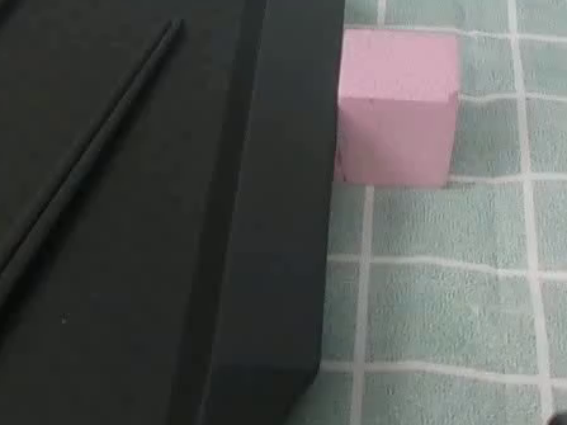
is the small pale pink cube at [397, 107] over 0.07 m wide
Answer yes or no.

no

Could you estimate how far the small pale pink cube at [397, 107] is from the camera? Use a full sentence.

The distance between the lens and the small pale pink cube at [397, 107] is 0.324 m.

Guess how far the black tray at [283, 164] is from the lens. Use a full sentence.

The black tray at [283, 164] sits 0.306 m from the camera.

